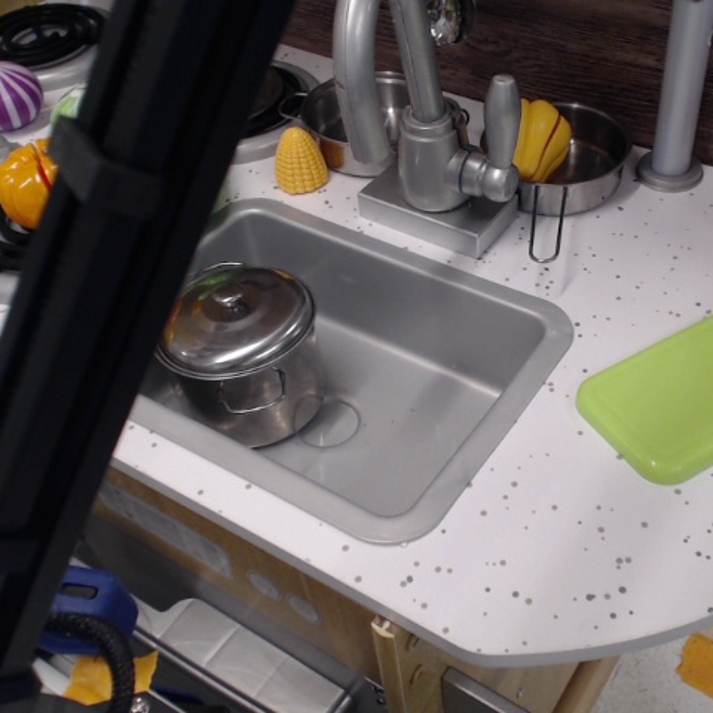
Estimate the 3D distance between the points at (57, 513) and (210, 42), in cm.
9.6
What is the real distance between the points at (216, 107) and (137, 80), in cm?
1.3
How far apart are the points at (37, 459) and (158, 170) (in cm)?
6.0
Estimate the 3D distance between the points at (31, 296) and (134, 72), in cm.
4.6
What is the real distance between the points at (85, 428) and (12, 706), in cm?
6.9
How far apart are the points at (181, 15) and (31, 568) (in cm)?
11.2
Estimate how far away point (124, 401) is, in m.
0.17
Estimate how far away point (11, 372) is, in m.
0.17
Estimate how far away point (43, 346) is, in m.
0.16
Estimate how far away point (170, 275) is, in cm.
16.6
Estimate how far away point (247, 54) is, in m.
0.15
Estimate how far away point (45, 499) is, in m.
0.17
